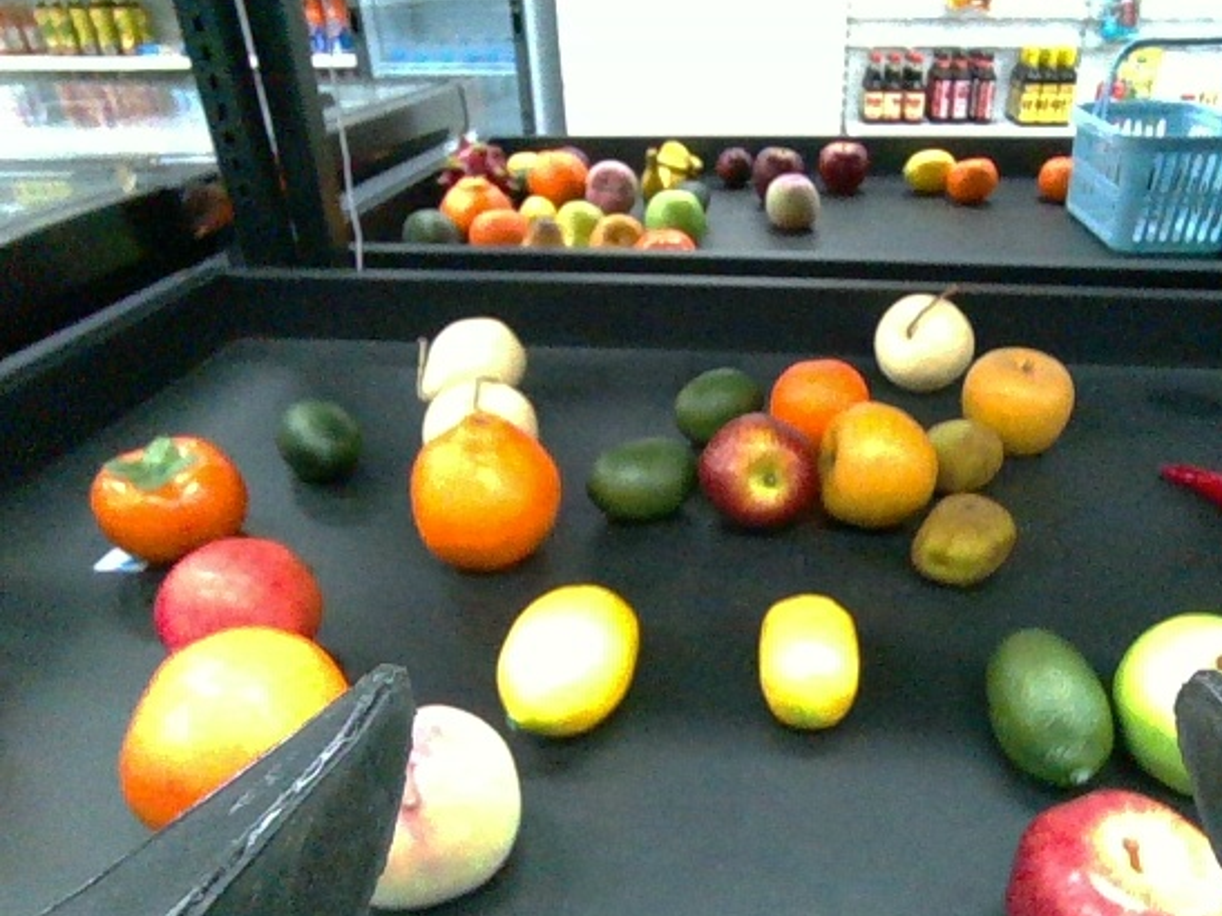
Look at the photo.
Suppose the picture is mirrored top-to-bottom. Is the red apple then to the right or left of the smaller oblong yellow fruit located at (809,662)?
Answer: Right
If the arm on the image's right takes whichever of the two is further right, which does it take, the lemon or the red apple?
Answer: The red apple
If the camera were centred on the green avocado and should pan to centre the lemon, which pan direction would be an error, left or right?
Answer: Right
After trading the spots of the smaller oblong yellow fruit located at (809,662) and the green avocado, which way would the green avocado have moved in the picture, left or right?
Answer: Left
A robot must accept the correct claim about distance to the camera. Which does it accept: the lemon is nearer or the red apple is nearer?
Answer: The red apple is nearer
